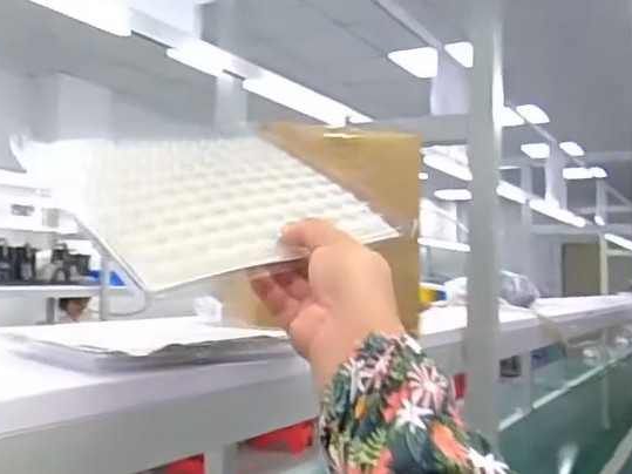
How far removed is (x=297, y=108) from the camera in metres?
1.153

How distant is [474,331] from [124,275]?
0.649m

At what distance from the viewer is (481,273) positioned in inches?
38.15

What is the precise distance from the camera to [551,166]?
2.378 metres

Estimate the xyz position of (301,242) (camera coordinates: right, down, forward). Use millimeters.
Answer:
(-9, 3, 439)

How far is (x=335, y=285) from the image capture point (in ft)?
1.281

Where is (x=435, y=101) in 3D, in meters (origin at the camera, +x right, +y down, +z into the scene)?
(0.246, -0.279, 1.462)

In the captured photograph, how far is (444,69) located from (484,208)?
0.560 metres

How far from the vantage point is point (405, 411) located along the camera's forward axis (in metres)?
0.318

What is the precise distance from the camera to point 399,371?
34.4 cm

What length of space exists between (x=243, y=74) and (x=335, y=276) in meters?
0.844

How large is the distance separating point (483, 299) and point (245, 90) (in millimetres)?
557

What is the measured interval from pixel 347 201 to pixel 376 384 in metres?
0.206

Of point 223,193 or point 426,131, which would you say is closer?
point 223,193

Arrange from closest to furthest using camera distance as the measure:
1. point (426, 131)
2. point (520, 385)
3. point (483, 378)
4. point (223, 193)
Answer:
point (223, 193) < point (483, 378) < point (426, 131) < point (520, 385)

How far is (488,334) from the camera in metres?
0.948

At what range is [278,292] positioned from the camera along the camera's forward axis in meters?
0.444

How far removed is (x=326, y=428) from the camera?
1.149ft

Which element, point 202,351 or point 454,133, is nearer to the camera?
point 202,351

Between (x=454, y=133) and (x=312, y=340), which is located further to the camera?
(x=454, y=133)

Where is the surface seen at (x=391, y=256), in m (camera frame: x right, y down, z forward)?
(0.080, 0.021, 0.763)

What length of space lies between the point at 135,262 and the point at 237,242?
63 millimetres

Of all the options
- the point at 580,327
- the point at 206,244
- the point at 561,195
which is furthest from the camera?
the point at 561,195
